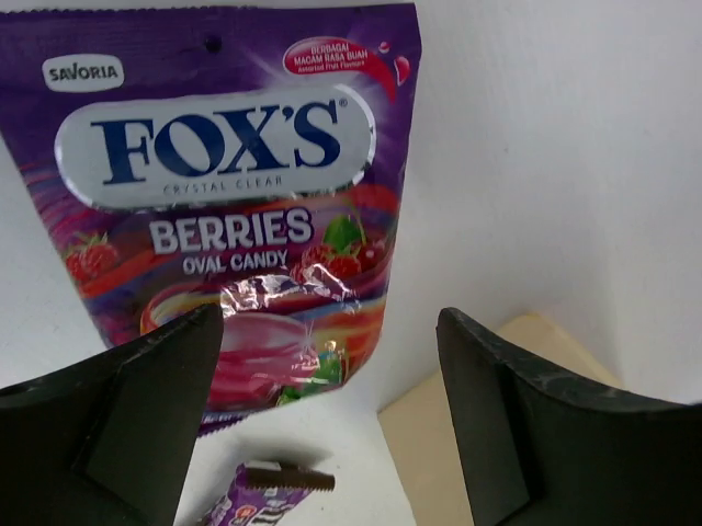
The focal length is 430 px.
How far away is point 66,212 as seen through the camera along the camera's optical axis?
135 mm

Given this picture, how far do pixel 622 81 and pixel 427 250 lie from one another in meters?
0.107

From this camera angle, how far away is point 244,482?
23.2 cm

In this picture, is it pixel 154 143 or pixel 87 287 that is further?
pixel 87 287

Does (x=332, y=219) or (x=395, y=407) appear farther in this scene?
(x=395, y=407)

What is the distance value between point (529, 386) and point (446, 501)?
6.01 inches

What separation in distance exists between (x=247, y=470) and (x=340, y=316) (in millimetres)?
134

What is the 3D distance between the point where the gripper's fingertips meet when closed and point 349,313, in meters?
0.010

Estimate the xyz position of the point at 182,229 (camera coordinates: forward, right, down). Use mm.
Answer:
(137, -51, -12)

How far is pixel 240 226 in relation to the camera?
0.449 ft

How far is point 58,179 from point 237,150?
0.056 metres

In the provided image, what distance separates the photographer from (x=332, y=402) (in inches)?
9.55

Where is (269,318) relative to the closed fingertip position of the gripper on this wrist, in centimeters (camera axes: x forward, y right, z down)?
(0.1, -2.0, 0.1)

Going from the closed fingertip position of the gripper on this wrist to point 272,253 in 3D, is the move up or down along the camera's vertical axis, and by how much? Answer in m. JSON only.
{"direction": "up", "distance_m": 0.021}

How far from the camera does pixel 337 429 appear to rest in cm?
25.6

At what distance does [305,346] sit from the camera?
15.7cm

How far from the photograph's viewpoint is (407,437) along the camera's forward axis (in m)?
0.233

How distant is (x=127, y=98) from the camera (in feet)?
0.401

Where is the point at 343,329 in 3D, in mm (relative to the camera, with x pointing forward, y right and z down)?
(157, 0, 23)

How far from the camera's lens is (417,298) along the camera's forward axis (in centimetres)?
21.6

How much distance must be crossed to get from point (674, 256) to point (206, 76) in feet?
0.851

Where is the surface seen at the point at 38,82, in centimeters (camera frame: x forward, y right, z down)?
(11.9, -8.5, -5.1)

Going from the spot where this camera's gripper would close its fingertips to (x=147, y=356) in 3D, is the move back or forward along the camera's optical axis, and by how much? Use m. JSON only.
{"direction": "back", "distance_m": 0.054}

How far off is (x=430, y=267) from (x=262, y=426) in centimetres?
12.9

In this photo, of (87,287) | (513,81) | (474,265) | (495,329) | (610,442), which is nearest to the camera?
(610,442)

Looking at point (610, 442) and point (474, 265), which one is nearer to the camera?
point (610, 442)

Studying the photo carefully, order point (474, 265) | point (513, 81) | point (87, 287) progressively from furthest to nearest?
point (474, 265) > point (513, 81) > point (87, 287)
